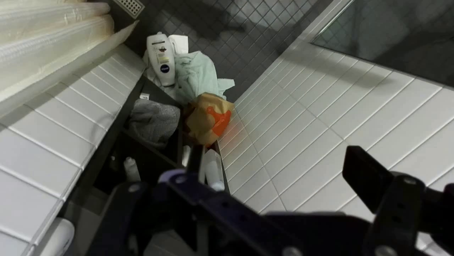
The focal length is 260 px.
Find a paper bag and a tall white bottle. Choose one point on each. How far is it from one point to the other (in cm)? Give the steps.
Paper bag: pixel (208, 118), depth ~ 105.4 cm
Tall white bottle: pixel (160, 50), depth ~ 114.2 cm
Offset across the image ~ 37.4 cm
Depth offset = 114.2 - 105.4 = 8.8 cm
Distance = sqrt(offset across the image**2 + depth offset**2) = sqrt(37.4**2 + 8.8**2) = 38.4 cm
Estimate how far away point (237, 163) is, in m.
1.000
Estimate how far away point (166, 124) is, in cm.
87.3
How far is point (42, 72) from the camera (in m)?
0.561
